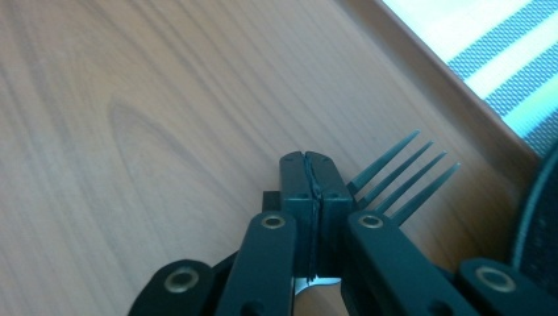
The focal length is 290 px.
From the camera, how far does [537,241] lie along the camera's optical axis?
8.2cm

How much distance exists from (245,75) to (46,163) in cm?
8.9

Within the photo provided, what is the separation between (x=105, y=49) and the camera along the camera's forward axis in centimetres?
12.9

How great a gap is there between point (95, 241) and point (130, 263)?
17 millimetres

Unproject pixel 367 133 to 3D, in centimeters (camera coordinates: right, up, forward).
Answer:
(3.8, 1.0, 12.1)

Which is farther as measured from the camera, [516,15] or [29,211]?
[516,15]

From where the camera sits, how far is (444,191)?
11.5 centimetres

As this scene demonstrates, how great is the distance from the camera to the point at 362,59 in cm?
13.0

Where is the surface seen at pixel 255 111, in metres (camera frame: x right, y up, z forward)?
(-0.010, 0.020, 0.122)

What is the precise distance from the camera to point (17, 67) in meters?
0.126

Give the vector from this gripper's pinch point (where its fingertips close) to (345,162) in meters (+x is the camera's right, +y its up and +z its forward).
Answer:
(0.019, 0.005, 0.005)

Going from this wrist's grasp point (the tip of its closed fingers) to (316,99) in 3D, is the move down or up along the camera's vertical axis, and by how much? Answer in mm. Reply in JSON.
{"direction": "up", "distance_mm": 32}

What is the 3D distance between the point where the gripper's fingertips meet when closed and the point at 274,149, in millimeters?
16

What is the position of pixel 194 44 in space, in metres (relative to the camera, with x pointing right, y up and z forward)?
(-0.039, 0.052, 0.130)

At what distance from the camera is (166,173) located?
4.53 inches

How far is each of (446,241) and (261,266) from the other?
8.8cm

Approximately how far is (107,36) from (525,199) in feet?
0.570

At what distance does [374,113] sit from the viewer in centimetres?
12.3

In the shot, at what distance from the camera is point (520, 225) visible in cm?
8.2

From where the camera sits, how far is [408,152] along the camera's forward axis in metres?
0.119

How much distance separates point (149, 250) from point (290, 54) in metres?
0.101

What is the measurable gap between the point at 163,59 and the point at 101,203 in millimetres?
67

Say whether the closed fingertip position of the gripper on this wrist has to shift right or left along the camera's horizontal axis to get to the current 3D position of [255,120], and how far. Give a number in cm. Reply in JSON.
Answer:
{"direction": "left", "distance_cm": 1.8}
